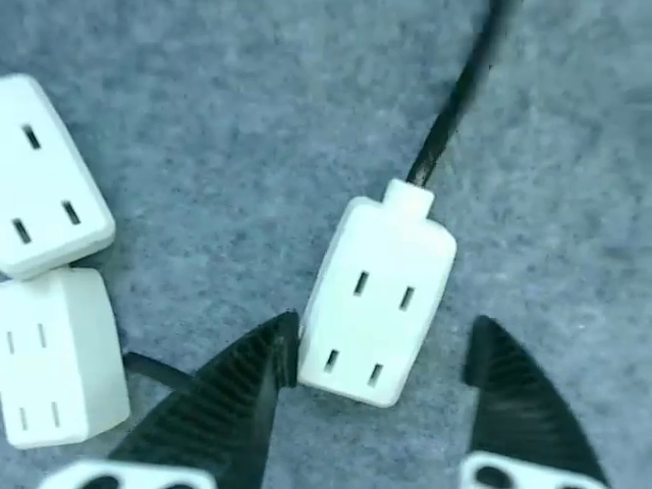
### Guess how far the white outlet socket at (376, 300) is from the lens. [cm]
I'd say 10.7 centimeters.

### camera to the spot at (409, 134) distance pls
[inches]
The depth is 4.6 inches.

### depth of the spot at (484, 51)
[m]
That's 0.109 meters.

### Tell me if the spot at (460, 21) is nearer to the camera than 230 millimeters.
yes

